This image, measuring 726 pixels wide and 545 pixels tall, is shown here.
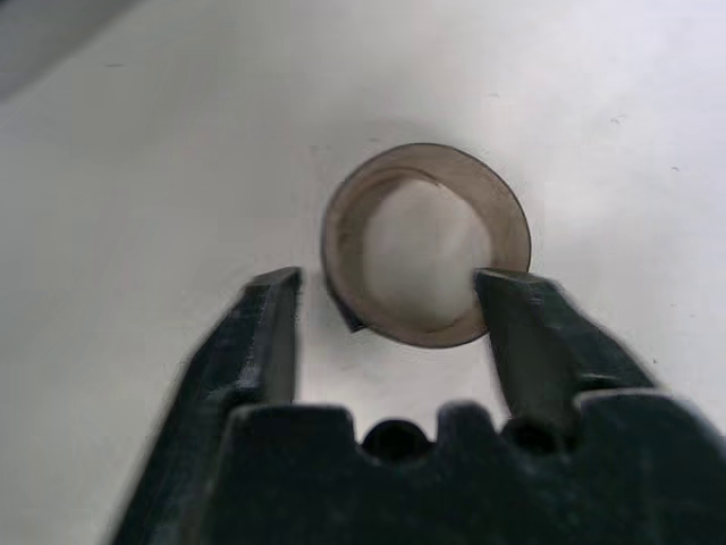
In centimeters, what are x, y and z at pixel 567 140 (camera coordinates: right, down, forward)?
(5.9, -3.6, 12.6)

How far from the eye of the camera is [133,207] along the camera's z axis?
0.109 metres

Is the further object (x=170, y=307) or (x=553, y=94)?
(x=553, y=94)

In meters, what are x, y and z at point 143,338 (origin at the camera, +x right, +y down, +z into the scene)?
(-0.051, 0.016, 0.105)

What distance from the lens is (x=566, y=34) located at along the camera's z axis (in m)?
0.131

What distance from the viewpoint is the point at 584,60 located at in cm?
13.1

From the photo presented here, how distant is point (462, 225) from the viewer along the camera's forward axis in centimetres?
12.3

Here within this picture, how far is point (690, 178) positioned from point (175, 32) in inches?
5.87

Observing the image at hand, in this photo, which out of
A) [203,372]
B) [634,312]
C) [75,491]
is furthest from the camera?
[634,312]

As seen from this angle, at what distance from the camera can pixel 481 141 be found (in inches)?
4.81

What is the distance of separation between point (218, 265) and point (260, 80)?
50 millimetres

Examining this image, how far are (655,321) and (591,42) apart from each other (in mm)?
83

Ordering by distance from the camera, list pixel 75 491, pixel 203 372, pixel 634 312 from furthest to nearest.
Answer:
1. pixel 634 312
2. pixel 75 491
3. pixel 203 372

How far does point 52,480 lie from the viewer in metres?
0.100

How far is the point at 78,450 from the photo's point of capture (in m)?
0.101

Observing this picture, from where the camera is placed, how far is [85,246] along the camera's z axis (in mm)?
107

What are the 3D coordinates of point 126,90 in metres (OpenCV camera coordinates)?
(-0.059, -0.045, 0.113)

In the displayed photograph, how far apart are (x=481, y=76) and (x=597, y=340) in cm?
8.5

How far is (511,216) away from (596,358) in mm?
58

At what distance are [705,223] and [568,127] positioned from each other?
48mm

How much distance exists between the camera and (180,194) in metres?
0.111

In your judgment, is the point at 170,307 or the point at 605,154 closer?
the point at 170,307

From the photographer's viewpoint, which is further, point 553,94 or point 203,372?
point 553,94
